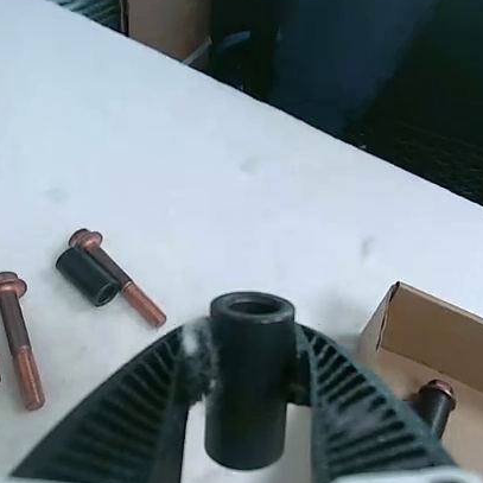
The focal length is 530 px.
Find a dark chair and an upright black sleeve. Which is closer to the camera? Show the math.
Dark chair: pixel (451, 71), depth ≈ 58.5 cm
Upright black sleeve: pixel (247, 398), depth ≈ 11.7 cm
Compare the depths: 11.7 < 58.5
Closer: upright black sleeve
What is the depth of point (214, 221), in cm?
37.3
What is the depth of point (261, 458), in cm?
12.2
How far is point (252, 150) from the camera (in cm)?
44.6
